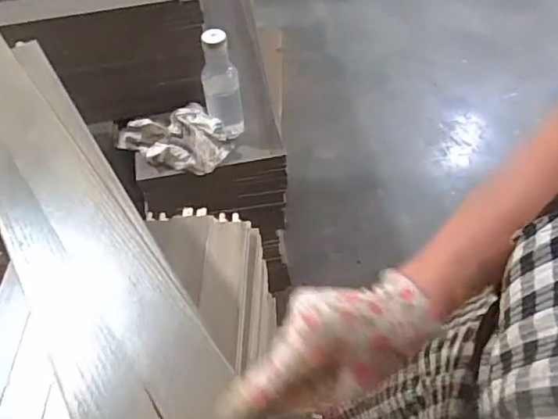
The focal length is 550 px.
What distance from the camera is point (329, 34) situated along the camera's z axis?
2026mm

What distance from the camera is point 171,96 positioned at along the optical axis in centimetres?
105.2

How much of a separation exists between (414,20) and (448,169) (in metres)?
0.72

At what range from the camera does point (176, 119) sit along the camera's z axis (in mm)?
982

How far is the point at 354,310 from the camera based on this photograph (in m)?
0.36

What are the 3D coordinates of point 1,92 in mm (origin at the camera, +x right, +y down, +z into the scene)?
(-284, -120, 564)

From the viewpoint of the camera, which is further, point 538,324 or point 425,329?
point 425,329

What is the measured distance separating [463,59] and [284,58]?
2.095ft

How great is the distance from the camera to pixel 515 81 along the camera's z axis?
5.952 ft

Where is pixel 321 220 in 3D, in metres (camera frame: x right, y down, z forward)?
(0.119, 0.032, 1.542)

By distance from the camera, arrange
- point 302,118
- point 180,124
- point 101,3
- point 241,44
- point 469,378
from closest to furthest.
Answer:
point 469,378 → point 101,3 → point 180,124 → point 241,44 → point 302,118

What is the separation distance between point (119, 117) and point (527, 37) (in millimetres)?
1600

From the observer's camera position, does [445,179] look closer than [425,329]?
No

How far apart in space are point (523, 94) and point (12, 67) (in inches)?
63.09

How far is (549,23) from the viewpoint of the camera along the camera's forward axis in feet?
6.67

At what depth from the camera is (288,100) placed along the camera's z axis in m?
1.85

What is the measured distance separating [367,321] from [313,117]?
1511 mm

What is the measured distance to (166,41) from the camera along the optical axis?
94.9 cm

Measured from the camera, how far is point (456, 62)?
1.95 metres

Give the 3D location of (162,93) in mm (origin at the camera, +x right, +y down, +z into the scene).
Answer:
(-222, -220, 1044)

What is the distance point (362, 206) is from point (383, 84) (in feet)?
1.76

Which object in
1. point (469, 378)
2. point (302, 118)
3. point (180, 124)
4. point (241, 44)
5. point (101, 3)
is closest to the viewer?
point (469, 378)

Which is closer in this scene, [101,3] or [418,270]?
[418,270]
